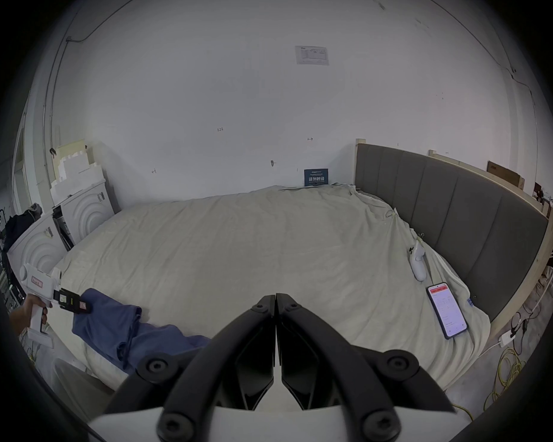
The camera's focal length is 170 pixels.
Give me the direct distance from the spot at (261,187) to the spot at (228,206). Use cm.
That's roughly 37.6 cm.
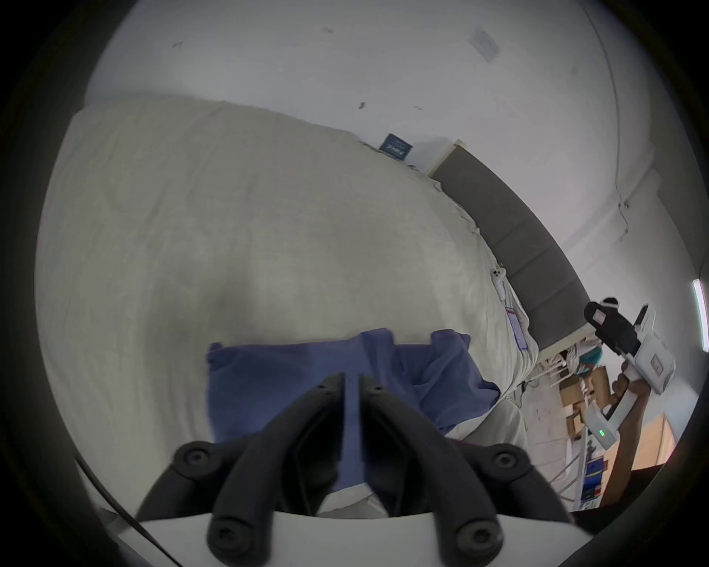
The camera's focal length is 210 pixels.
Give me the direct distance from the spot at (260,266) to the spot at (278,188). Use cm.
That's roughly 17.9 cm.
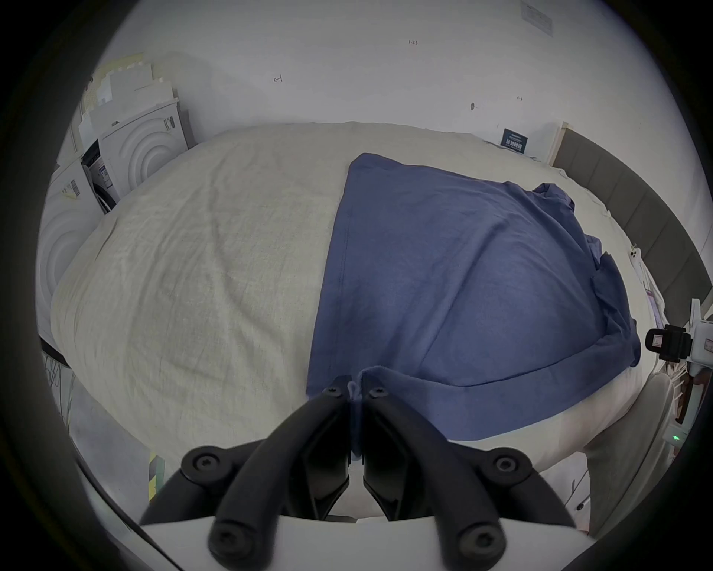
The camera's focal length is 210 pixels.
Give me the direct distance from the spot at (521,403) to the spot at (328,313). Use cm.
That's roughly 19.7 cm.
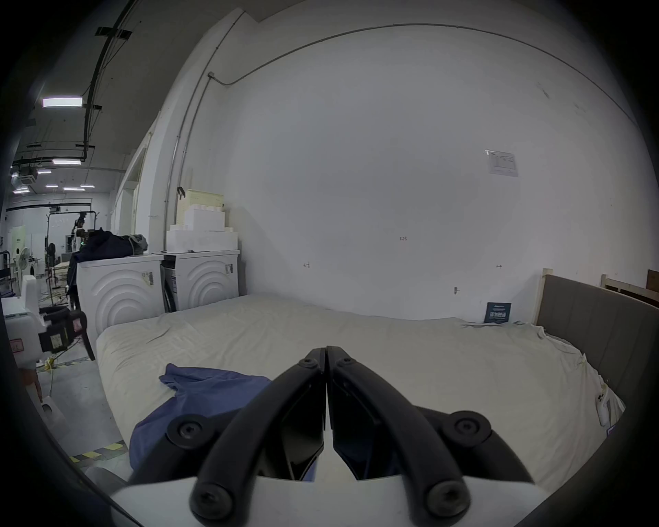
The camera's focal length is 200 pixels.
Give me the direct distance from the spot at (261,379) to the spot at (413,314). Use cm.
That's roughly 91.7 cm.
